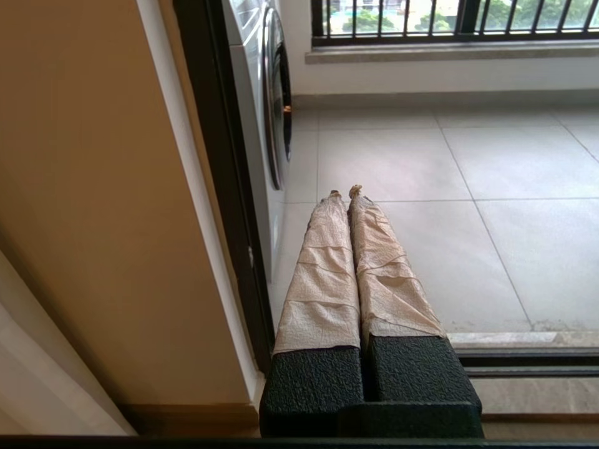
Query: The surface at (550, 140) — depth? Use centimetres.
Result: 193.3 cm
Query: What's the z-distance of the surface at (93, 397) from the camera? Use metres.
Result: 0.903 m
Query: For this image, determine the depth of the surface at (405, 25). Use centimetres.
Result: 227.5 cm
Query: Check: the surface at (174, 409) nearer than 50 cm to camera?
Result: no
